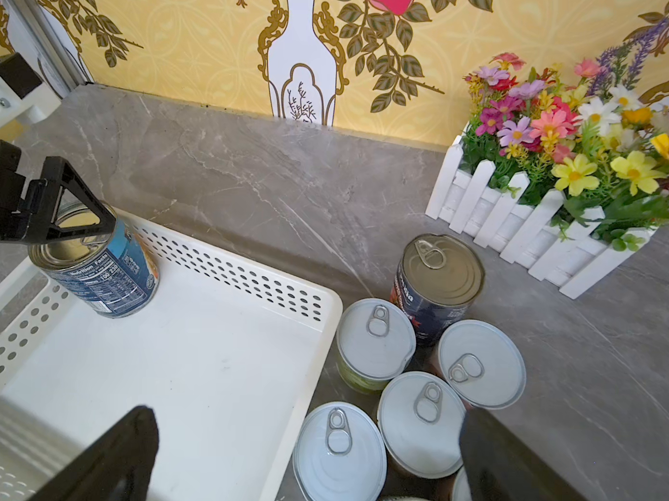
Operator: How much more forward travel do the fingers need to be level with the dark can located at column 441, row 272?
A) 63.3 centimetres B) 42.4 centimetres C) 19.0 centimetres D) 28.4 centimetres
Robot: C
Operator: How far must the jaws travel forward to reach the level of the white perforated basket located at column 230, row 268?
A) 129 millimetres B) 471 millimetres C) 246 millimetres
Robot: C
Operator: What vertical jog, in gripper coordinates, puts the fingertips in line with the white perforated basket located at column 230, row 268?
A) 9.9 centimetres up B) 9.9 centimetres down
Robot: B
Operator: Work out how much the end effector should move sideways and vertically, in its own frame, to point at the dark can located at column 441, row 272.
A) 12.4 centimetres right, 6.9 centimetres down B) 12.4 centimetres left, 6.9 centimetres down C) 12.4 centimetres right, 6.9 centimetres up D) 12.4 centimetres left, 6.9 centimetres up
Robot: A
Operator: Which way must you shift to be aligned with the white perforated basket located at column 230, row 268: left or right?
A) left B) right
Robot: A
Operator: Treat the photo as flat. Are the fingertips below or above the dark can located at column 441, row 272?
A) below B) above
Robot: A
